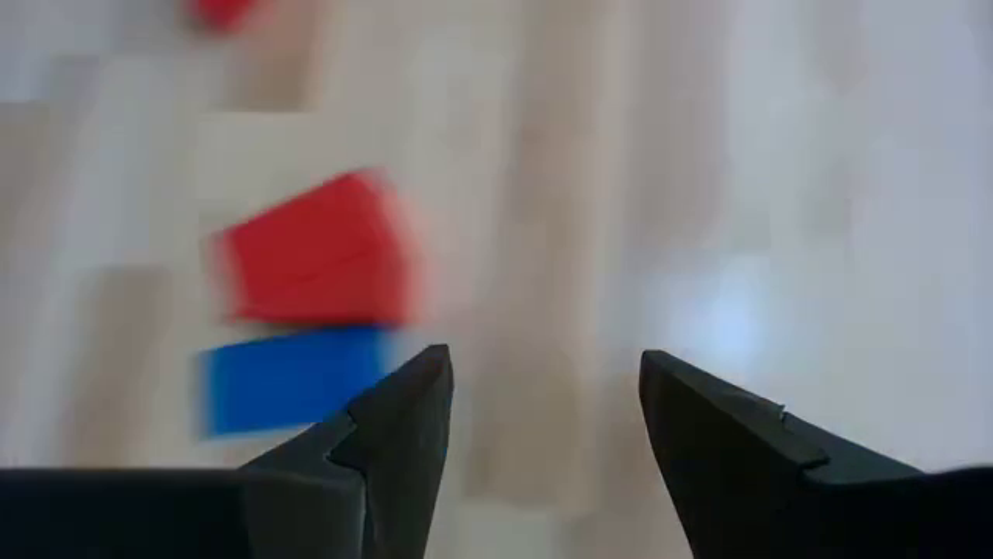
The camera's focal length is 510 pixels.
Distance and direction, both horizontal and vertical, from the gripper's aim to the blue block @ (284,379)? 9.1 cm left, 4.2 cm down
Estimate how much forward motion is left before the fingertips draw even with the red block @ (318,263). 7.3 cm
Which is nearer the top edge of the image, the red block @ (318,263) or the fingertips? the red block @ (318,263)
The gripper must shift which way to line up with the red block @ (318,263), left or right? left
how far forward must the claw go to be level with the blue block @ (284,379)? 6.4 cm
